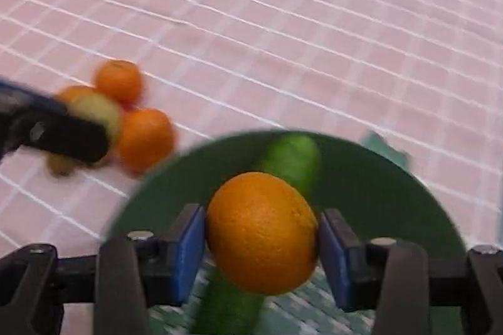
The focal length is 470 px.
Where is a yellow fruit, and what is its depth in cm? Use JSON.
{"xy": [261, 226], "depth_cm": 13.2}
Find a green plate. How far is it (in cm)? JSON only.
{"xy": [380, 198], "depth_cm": 27.5}
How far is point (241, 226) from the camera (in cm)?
13.3
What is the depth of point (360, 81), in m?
0.432
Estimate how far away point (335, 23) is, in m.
0.492
